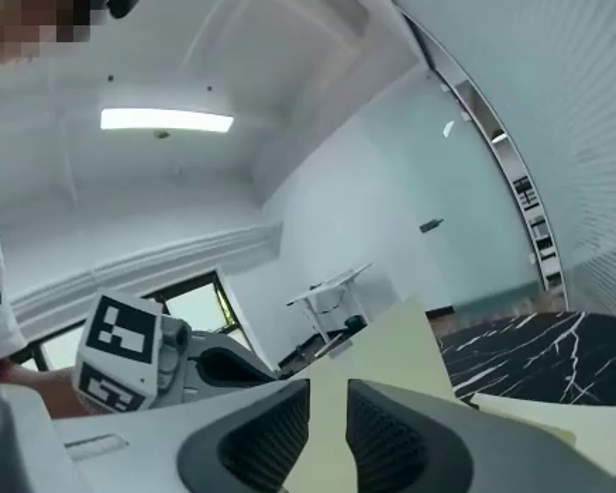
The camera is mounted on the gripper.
lens-to-spot at (236,100) distance ... 247 cm
the spot at (408,228) depth ... 209 cm
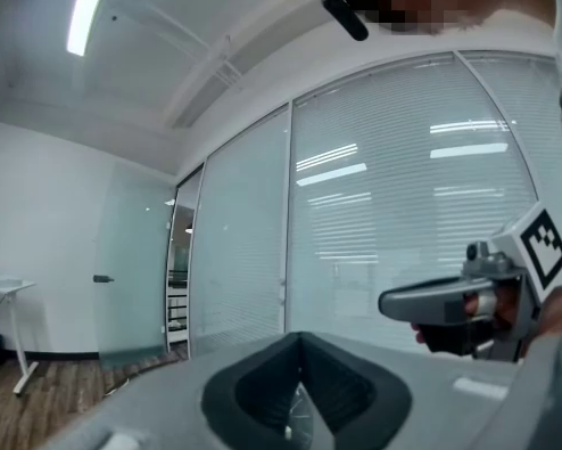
lens-to-spot at (375,113) distance ... 73 cm
the spot at (372,202) depth ... 66 cm
